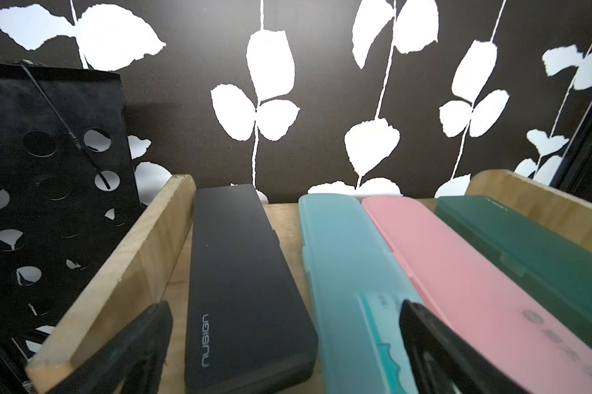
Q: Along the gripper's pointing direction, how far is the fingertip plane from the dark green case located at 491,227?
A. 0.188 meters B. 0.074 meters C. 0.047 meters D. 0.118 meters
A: D
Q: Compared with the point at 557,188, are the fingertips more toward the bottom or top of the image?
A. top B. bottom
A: B
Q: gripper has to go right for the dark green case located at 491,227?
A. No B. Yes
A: B
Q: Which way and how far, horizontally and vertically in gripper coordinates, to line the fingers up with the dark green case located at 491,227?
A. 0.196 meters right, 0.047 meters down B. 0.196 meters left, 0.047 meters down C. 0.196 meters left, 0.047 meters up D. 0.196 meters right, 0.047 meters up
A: A
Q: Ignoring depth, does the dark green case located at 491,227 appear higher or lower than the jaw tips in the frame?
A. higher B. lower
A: A
